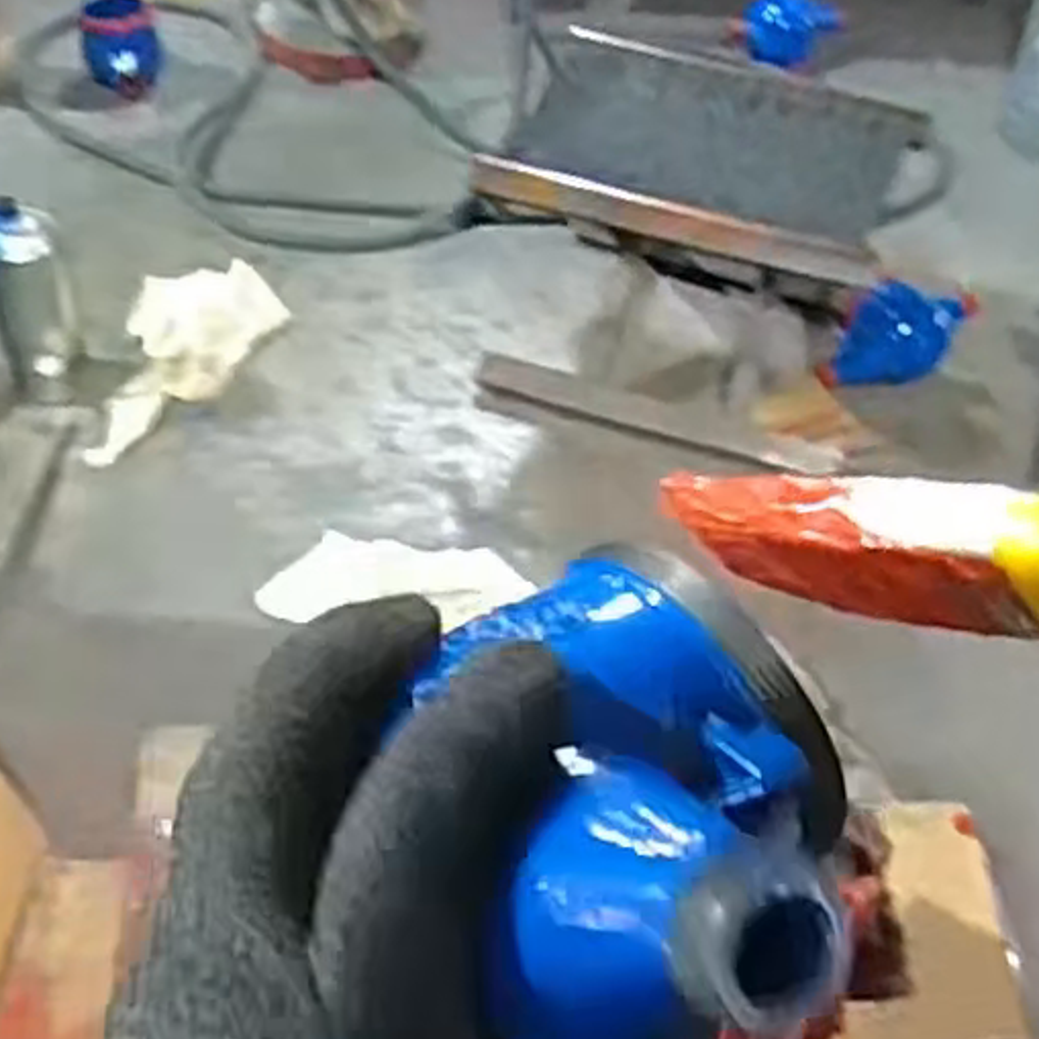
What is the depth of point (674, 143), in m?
1.136
